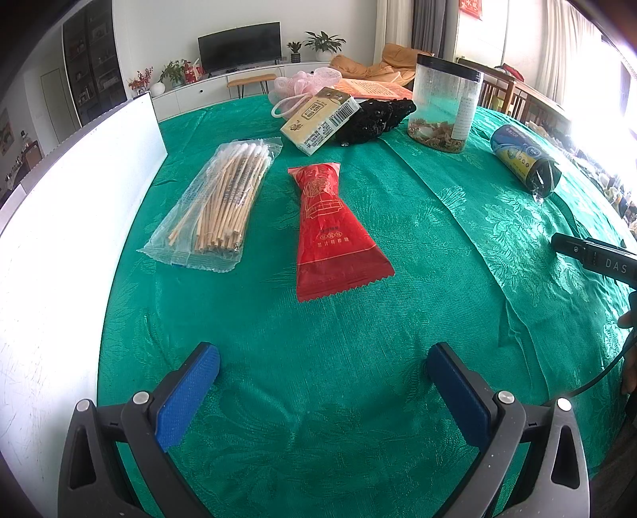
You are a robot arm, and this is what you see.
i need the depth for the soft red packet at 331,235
Approximately 12 centimeters.
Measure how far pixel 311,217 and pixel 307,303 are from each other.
That's roughly 4 centimeters.
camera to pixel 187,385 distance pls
Looks like 7 centimeters.
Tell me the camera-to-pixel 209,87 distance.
Pixel 209,87 sits about 176 centimeters away.
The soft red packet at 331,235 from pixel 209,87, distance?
I'd say 275 centimeters.
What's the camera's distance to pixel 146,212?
It's roughly 18 centimeters from the lens.
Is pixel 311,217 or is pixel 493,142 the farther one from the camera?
That would be pixel 493,142.
